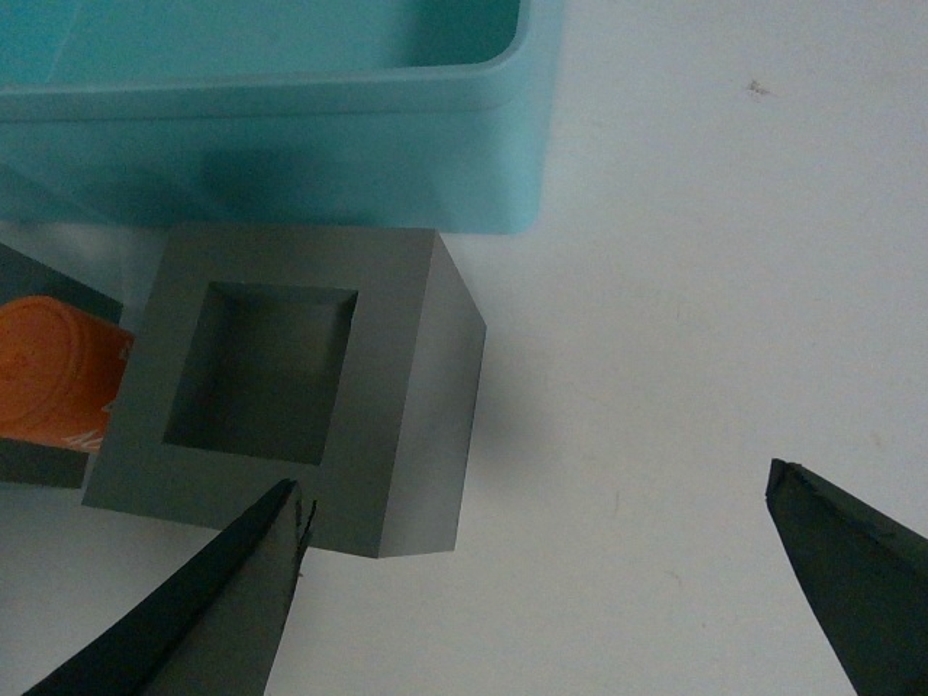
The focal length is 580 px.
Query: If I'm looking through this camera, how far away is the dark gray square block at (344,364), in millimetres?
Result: 162 mm.
